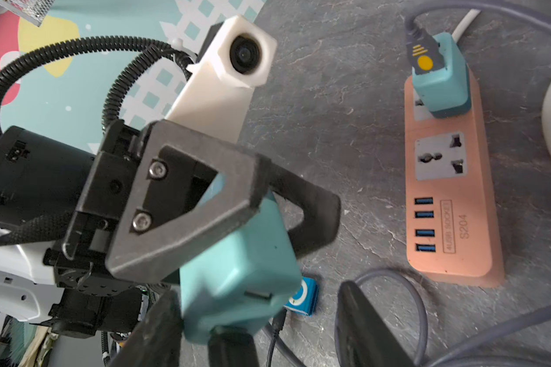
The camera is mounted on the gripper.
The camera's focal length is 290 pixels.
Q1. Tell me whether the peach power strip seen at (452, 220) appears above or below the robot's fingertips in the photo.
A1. above

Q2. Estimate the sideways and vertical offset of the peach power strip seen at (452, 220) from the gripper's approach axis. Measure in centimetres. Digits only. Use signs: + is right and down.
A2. [+13.2, +4.2]

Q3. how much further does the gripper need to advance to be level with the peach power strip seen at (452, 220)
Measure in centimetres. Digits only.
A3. 9.4

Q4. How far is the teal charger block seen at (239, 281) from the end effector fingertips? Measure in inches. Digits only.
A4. 0.7

